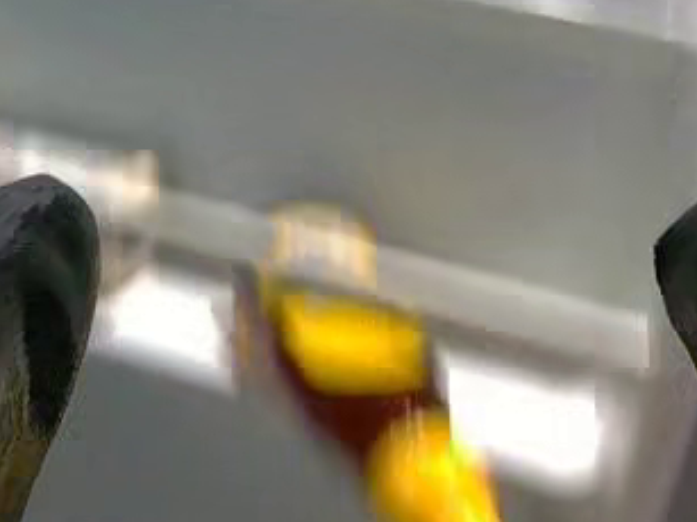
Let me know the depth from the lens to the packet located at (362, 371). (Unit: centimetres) 29.9cm.
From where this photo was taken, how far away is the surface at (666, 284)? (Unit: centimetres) 10.6cm.
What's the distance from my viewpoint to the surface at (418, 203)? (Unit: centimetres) 33.8cm.
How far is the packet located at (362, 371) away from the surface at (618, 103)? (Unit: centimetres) 12.5cm.
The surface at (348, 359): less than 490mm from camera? Yes.
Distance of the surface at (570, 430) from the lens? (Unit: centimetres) 29.3cm.
